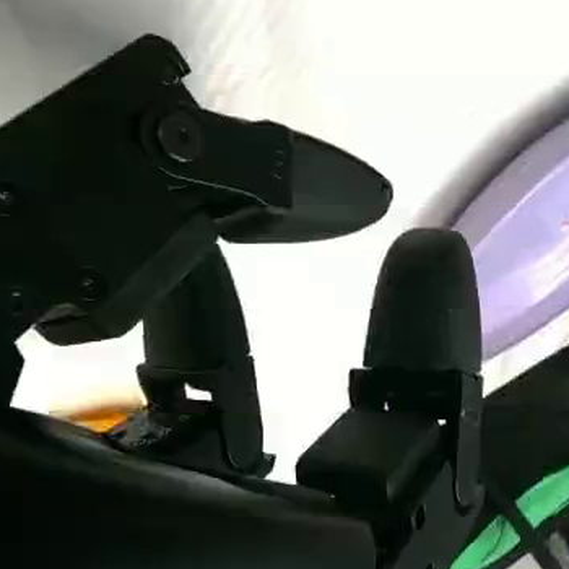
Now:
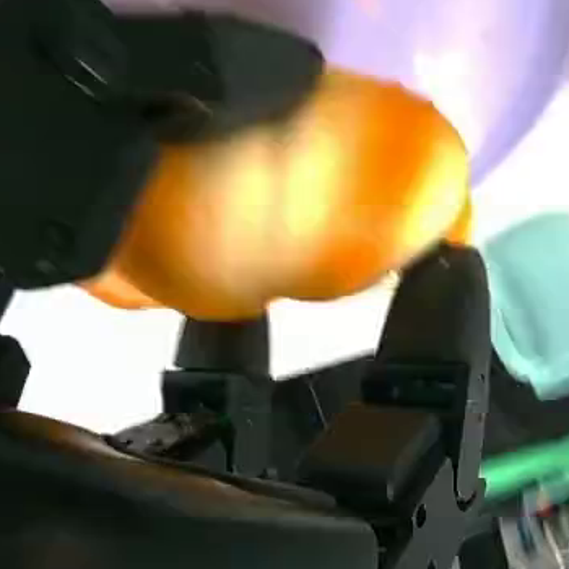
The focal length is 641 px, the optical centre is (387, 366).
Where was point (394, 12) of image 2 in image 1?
out of view
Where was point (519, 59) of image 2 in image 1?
out of view
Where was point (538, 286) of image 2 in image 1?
out of view
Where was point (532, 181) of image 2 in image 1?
out of view
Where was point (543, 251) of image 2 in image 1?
out of view
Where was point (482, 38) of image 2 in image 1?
out of view
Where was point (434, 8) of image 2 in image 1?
out of view
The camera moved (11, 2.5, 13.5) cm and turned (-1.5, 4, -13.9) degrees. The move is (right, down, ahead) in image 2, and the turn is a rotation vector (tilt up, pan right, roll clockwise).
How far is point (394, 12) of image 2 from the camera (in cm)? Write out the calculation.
Same point in image 1: out of view, so can't triangulate
Depth by eye ≈ 19.8 cm
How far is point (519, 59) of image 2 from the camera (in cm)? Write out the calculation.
Same point in image 1: out of view, so can't triangulate
Depth by eye ≈ 22.8 cm
